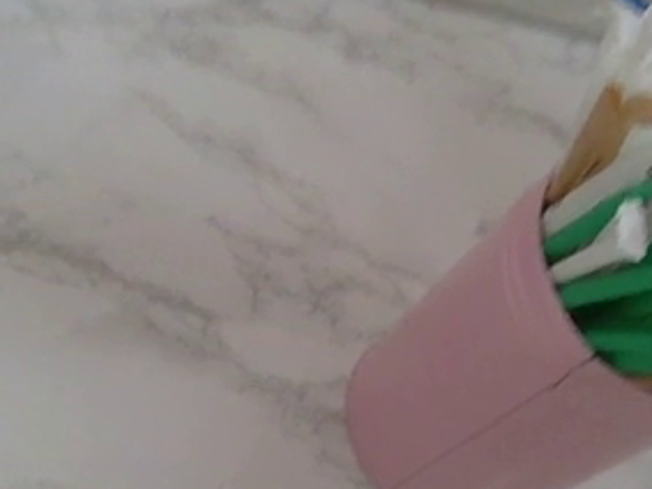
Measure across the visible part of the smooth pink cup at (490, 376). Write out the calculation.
Physical size ≈ 9.3 cm
Endpoints: (427, 295), (574, 484)
Apparent size = √((574 − 427)² + (484 − 295)²) = 239 px
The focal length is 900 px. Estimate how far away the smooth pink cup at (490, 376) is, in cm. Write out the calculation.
Distance = focal length × physical size ÷ apparent size = 900 × 9.3 ÷ 239 = 35.0 cm
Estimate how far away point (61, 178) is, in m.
0.421
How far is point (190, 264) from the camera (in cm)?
42.6
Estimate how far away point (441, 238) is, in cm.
48.6
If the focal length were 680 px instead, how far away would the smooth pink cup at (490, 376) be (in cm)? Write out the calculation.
Distance = focal length × physical size ÷ apparent size = 680 × 9.3 ÷ 239 = 26.5 cm
